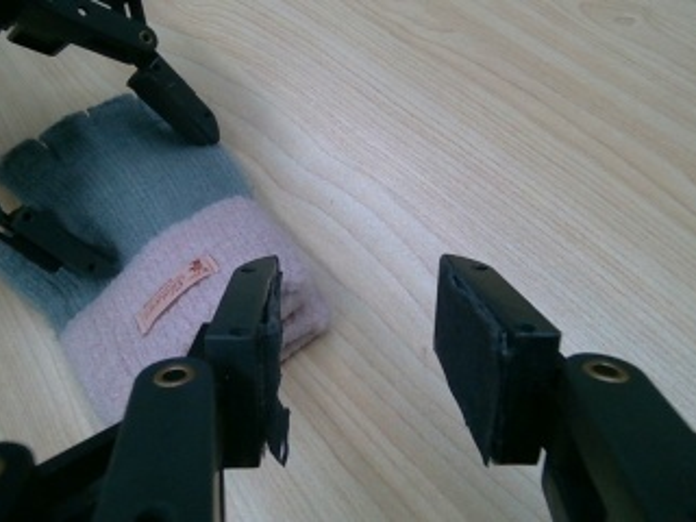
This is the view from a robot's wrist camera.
What's the distance between the pink cuff at 188,286 and the spot at pixel 249,85? Tell me briefly. -> They're about 128 millimeters apart.
Does the spot at pixel 623,64 appear closer to the camera than the pink cuff at 188,286 in this picture? -> no
So which is further, the spot at pixel 20,299 or the spot at pixel 679,79? Tell me briefly. -> The spot at pixel 679,79 lies farther out.
I want to know how far the spot at pixel 464,31 is from the spot at pixel 255,133. Tell me briefly. -> About 123 millimeters apart.
what depth is the spot at pixel 464,31 at
Tell me briefly. -> It's roughly 251 millimeters from the lens.
What's the straight distance from the spot at pixel 679,79 over to the spot at pixel 277,116? Tell me briefly. -> roughly 189 millimeters
does the spot at pixel 249,85 sit further than 500 millimeters away from the lens -> no
distance from camera to the spot at pixel 255,133? Tell me briefly. -> The depth is 226 millimeters.
